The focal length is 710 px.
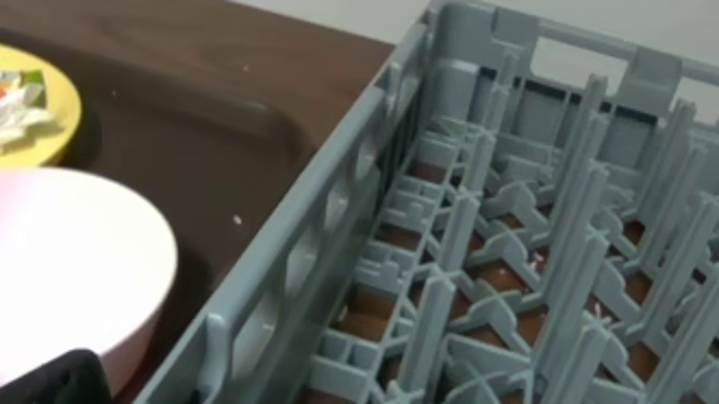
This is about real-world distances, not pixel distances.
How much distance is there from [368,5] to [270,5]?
0.09m

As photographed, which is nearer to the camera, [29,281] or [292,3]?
[29,281]

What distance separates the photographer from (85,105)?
45.7 cm

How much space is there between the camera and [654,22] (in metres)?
0.55

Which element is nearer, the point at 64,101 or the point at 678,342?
the point at 678,342

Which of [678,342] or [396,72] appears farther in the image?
[396,72]

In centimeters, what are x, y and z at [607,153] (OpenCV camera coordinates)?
(17.4, -3.4, 47.6)

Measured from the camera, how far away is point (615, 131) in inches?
18.41

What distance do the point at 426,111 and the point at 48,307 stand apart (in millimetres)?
257

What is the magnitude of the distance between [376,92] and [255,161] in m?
0.14

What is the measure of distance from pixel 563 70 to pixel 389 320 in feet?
0.84

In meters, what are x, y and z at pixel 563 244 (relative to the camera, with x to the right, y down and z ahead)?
(0.100, 0.021, 0.337)

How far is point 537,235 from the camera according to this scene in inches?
15.53

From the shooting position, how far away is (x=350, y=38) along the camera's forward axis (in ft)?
2.01

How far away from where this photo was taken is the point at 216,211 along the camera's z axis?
1.279ft

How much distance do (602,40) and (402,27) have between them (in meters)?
0.21

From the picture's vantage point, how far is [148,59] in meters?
0.52

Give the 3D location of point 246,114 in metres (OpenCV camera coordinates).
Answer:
(-0.071, -0.058, 0.466)

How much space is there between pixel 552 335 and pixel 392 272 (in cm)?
8.5

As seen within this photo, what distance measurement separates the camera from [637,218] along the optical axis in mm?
434

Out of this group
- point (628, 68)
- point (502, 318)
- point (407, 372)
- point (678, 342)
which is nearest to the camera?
point (407, 372)

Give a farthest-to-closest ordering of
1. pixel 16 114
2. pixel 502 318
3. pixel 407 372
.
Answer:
pixel 16 114
pixel 502 318
pixel 407 372

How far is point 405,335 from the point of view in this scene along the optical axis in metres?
0.32
